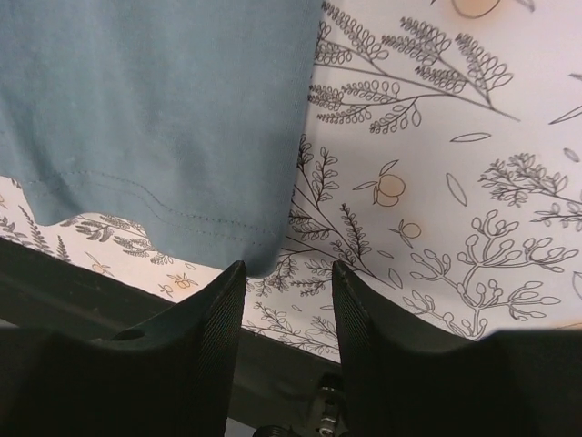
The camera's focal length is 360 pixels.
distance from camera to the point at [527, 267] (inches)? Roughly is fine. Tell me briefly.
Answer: From the lens, the point at [527, 267] is about 5 in away.
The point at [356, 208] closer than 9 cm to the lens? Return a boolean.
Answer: false
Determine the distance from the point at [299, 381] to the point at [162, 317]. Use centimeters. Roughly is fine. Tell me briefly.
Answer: The point at [299, 381] and the point at [162, 317] sit about 16 cm from each other.
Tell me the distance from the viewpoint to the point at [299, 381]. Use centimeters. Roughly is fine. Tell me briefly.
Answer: The distance from the camera to the point at [299, 381] is 22 cm.
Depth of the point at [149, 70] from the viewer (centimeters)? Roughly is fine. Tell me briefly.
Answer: The depth of the point at [149, 70] is 13 cm.
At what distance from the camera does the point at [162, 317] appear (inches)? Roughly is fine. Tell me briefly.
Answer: Measured from the camera, the point at [162, 317] is 3 in away.
